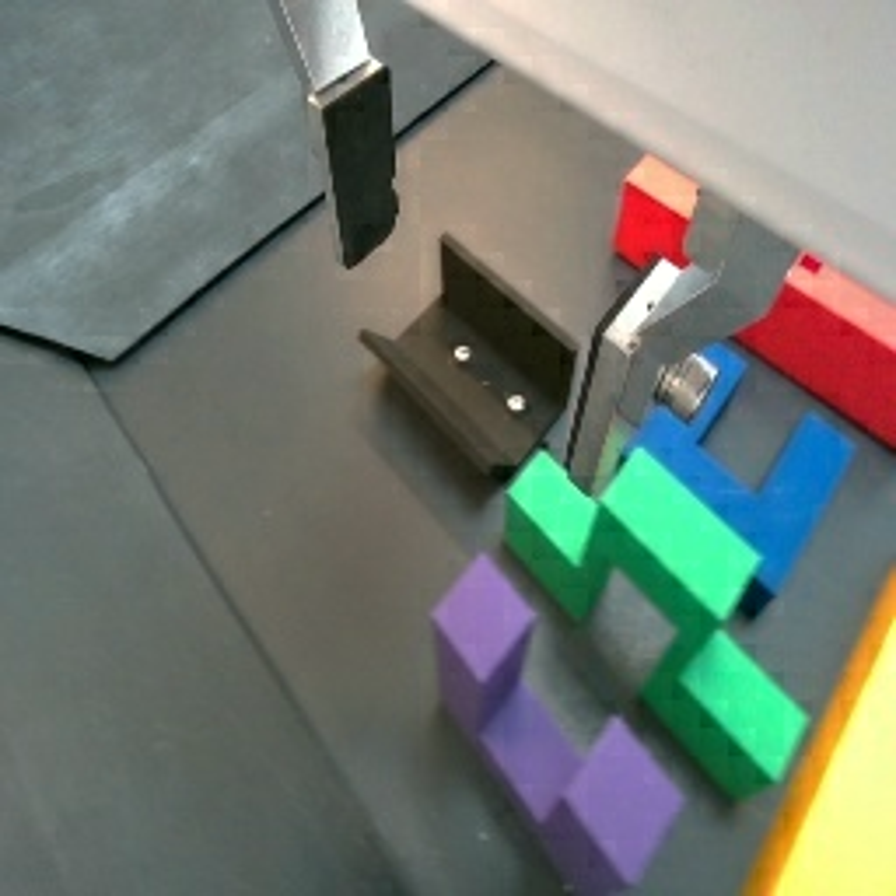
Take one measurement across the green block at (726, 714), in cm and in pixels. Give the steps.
Real span: about 5.1 cm
Edge pixels: (689, 752), (766, 675)
Span in the image = sqrt((766 - 689)^2 + (752 - 675)^2) = 109 px
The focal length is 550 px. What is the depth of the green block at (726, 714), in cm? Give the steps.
Depth = focal length * real span / span in the image = 550 * 5.1 / 109 = 25.7 cm
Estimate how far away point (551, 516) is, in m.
0.299
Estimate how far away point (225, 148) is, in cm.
45.3
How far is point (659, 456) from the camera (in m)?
0.328
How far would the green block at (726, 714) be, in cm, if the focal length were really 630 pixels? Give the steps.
Depth = focal length * real span / span in the image = 630 * 5.1 / 109 = 29.5 cm
